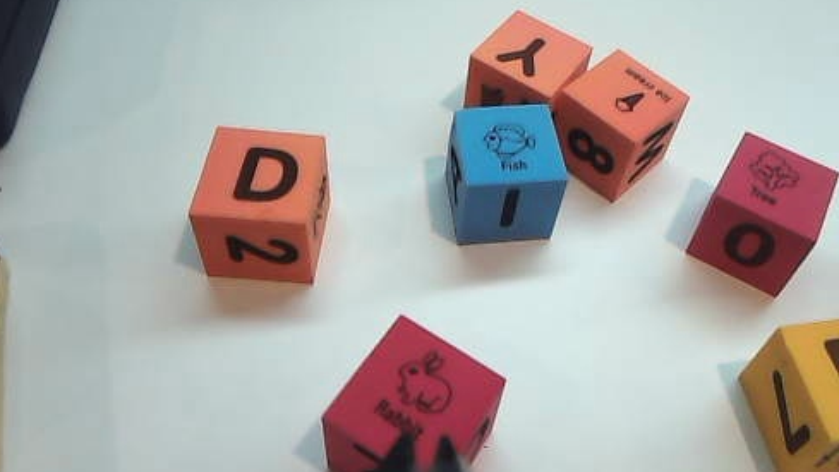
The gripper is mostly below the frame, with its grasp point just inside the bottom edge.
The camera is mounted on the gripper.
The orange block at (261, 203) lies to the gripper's left.
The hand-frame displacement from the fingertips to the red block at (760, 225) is 13 centimetres to the right, 13 centimetres down and 25 centimetres forward.
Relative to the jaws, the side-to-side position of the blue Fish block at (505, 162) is 1 centimetre to the right.
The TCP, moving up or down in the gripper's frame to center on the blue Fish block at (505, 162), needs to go 10 centimetres down.
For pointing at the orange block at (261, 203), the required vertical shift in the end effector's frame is down.
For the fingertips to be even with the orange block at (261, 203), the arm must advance 22 centimetres.
